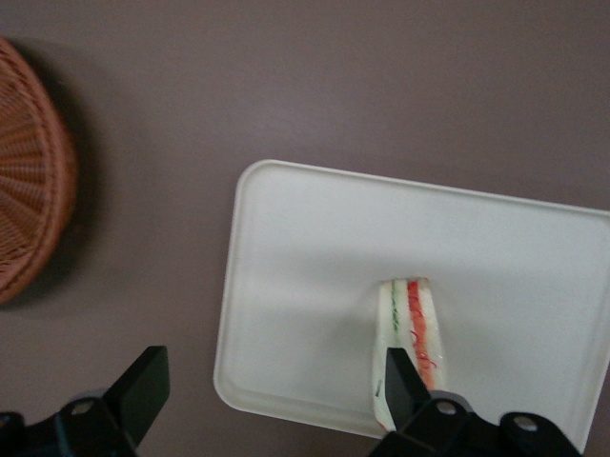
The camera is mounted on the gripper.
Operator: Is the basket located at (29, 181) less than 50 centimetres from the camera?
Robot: yep
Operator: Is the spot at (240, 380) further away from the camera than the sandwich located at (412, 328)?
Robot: yep
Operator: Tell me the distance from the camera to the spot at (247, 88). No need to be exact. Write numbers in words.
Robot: thirty-six centimetres
